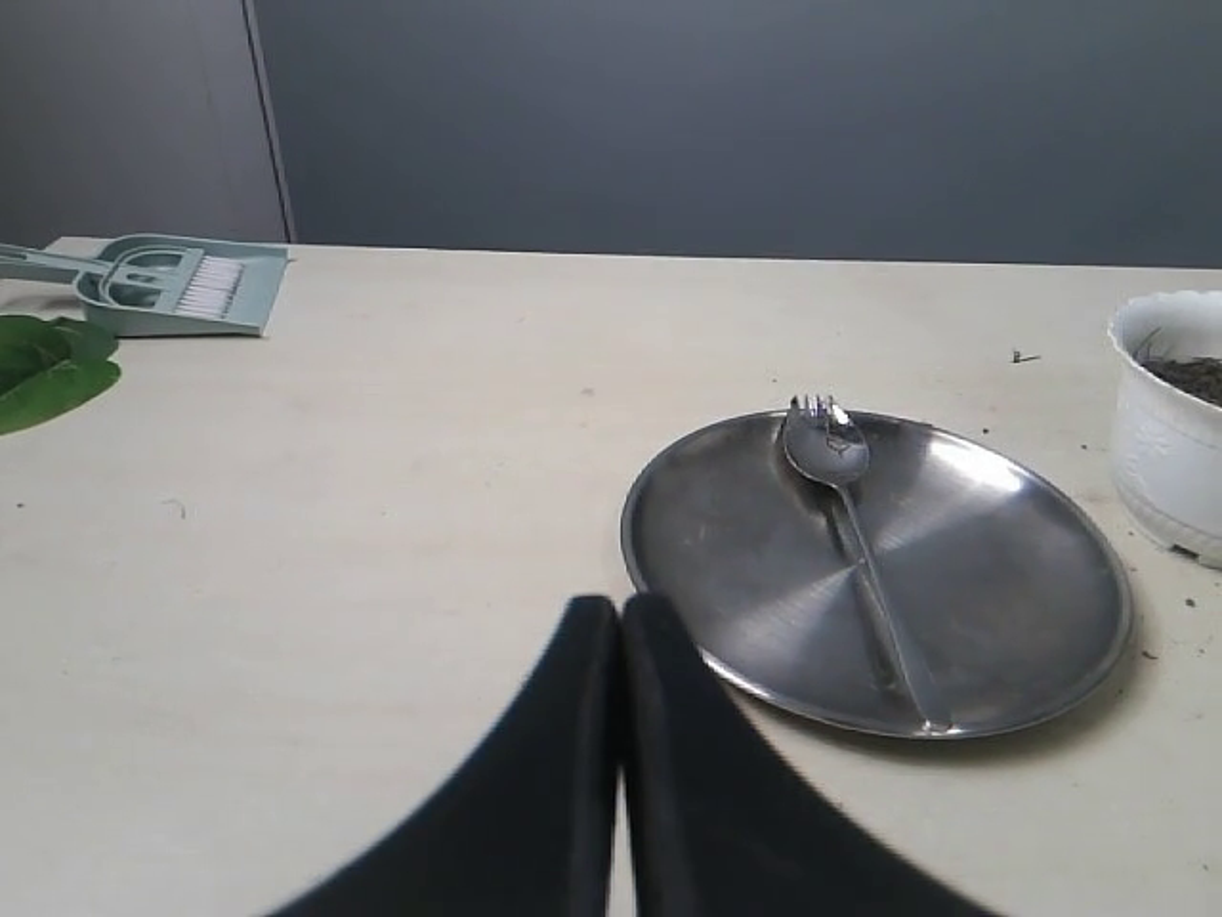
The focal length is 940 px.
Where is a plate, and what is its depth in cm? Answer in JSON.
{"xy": [1007, 583], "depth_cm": 39.4}
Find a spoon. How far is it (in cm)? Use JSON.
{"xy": [825, 444], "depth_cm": 44.6}
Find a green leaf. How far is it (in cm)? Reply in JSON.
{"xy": [48, 371], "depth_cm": 52.1}
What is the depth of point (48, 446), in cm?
47.1
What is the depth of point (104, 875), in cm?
28.4
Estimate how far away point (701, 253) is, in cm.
104.9
